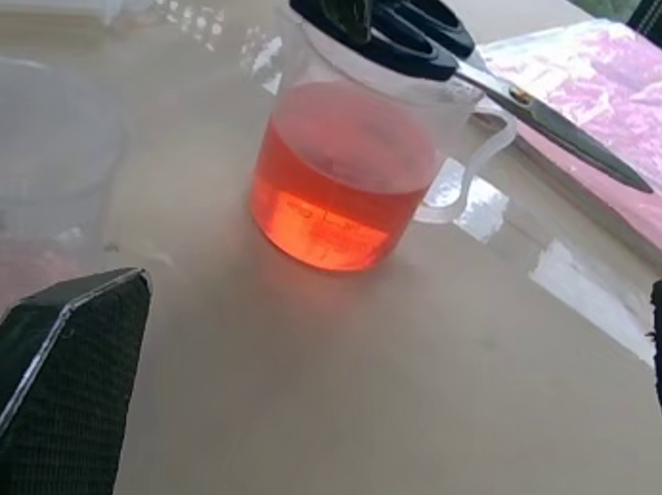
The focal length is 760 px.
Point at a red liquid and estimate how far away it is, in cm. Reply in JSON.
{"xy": [343, 195], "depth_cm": 32.4}
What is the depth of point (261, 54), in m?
0.462
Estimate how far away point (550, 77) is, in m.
0.527
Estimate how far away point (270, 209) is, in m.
0.343
